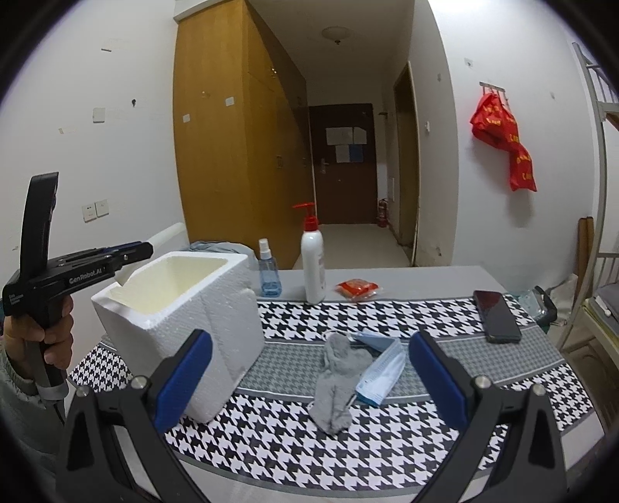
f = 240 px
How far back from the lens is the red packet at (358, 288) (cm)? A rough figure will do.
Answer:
48cm
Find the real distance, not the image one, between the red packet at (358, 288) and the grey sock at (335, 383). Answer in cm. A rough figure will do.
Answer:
23cm
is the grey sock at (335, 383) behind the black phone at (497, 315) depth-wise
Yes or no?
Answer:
No
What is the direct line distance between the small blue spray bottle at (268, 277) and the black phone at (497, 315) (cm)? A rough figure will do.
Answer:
48cm
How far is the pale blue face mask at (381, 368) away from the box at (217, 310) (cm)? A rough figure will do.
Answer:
22cm
